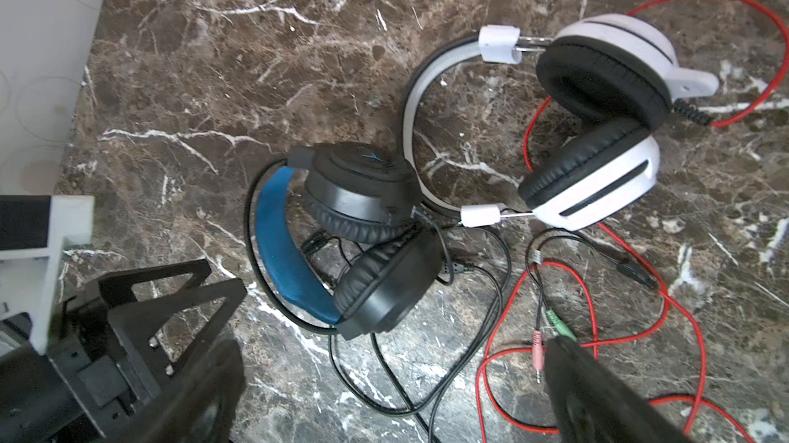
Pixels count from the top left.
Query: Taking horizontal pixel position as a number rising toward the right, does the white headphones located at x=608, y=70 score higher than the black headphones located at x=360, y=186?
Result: yes
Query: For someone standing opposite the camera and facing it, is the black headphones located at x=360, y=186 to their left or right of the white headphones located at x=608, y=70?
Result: right
